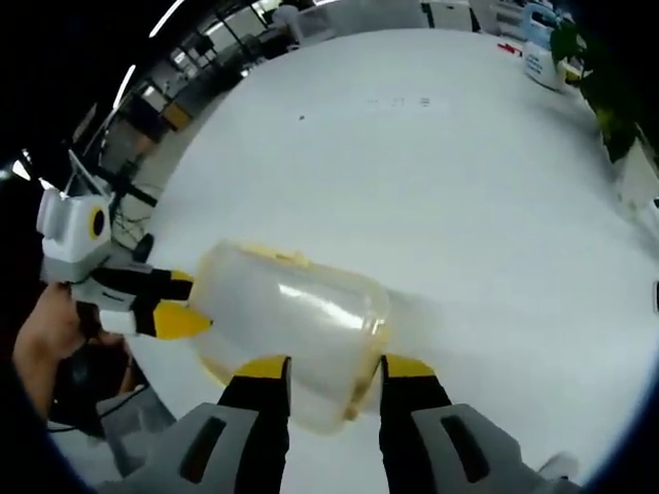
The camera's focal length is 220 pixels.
Estimate the distance from the camera to the surface at (479, 331).
[A] 14.7cm [B] 24.7cm
Answer:
[A] 14.7cm
Camera distance of the surface at (381, 197)?
[A] 22.4cm [B] 10.3cm
Answer:
[A] 22.4cm
Report the depth value at the surface at (301, 103).
[A] 36.3cm [B] 160.6cm [C] 337.9cm [D] 76.4cm
Answer:
[A] 36.3cm
Camera distance of the surface at (202, 201)?
[A] 146.2cm [B] 36.7cm [C] 92.2cm [D] 58.1cm
Answer:
[B] 36.7cm
Report the depth value at the surface at (352, 190).
[A] 46.8cm [B] 91.0cm [C] 12.3cm [D] 24.0cm
Answer:
[D] 24.0cm
i need the depth for the surface at (386, 125)
[A] 38.9cm [B] 87.8cm [C] 25.8cm [D] 58.4cm
Answer:
[C] 25.8cm
